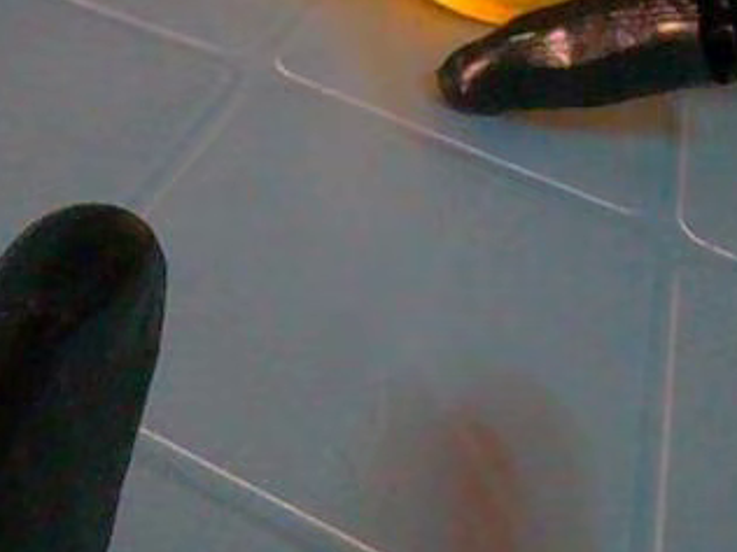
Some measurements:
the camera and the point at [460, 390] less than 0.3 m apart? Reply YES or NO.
YES
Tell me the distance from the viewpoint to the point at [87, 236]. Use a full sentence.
The point at [87, 236] appears at a camera distance of 0.088 m.
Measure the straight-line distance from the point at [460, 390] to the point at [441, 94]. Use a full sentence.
The point at [460, 390] and the point at [441, 94] are 0.096 m apart.
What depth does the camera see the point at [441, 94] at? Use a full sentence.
Looking through the camera, the point at [441, 94] is about 0.230 m away.
